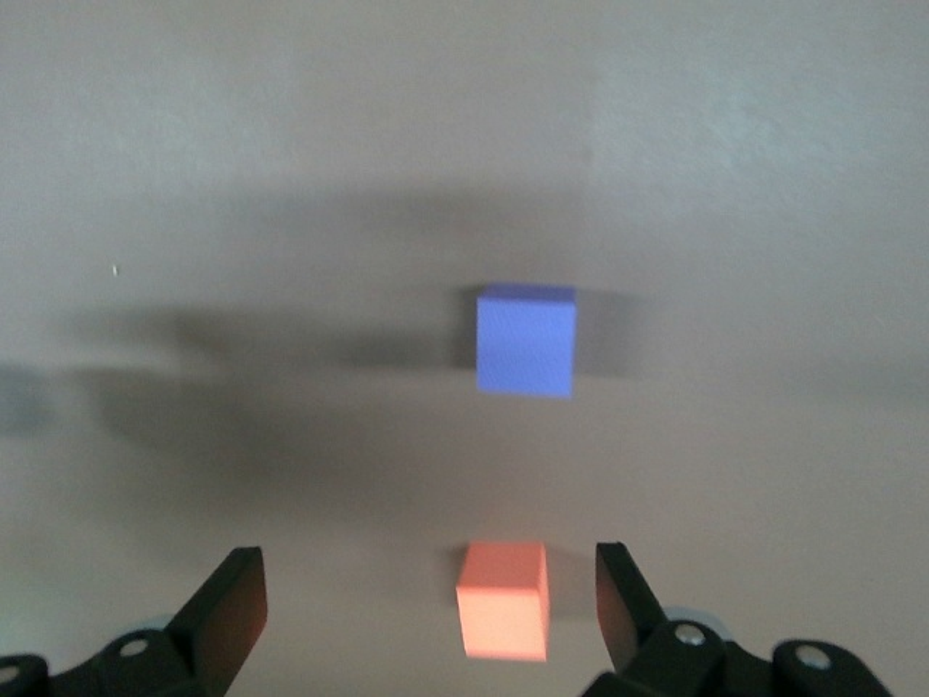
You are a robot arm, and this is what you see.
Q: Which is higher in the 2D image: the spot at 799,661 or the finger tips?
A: The finger tips.
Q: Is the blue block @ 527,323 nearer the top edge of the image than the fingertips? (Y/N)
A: Y.
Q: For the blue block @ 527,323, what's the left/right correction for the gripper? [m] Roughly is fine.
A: 0.05 m to the right.
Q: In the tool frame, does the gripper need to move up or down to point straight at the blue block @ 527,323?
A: Up.
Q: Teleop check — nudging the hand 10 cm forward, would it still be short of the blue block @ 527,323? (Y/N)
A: Y.
